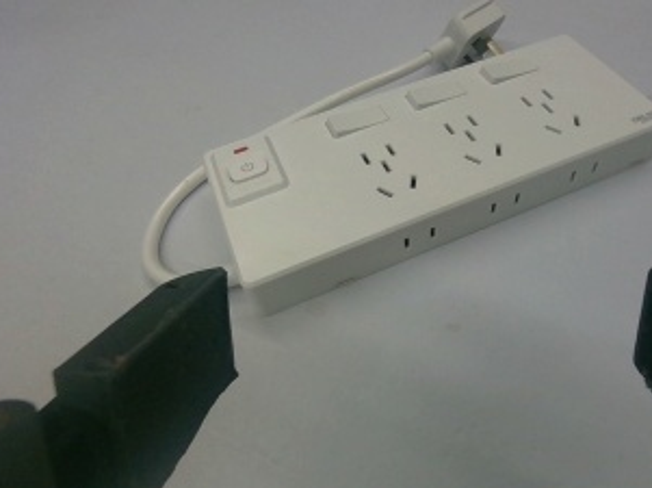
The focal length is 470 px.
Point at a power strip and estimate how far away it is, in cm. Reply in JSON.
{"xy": [369, 181], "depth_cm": 21.2}
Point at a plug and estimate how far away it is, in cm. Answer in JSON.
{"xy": [471, 27], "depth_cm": 26.3}
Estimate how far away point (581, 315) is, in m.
0.195
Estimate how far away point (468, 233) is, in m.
0.221
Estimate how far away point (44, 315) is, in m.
0.209
